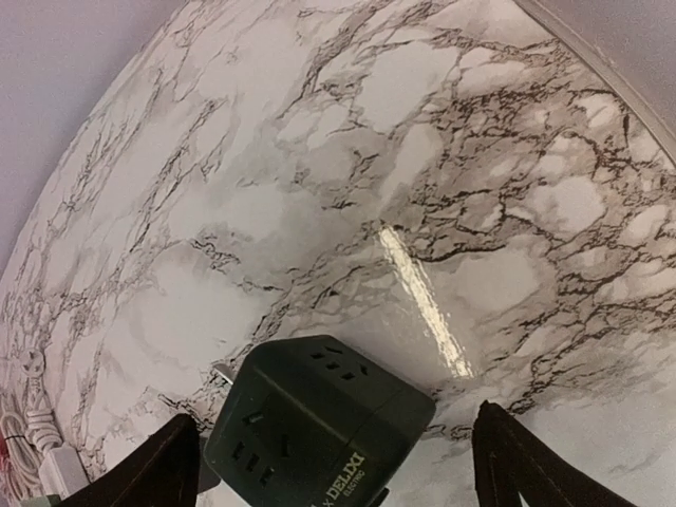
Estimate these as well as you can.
Q1. what is distance of pixel (562, 305) to the camera
In m, please. Reply in plain English.
A1. Roughly 0.12 m from the viewpoint.

Q2. Work out how far pixel (528, 462) is from the camera's viewpoint. In m, please. Reply in plain English.
A2. That's 0.06 m.

Q3. Pixel (56, 51) is how far from the camera? In m, please. Reply in plain English.
A3. Maybe 0.27 m.

Q4. Seen from the camera, which is farther off, pixel (135, 134) or pixel (440, 320)? Reply in plain English.
A4. Pixel (135, 134), by depth.

Q5. Range to pixel (443, 369)? In m, please. Reply in plain English.
A5. That's 0.13 m.

Q6. How far from the camera would you say pixel (381, 277) is? In m, please. Reply in plain English.
A6. 0.15 m, roughly.

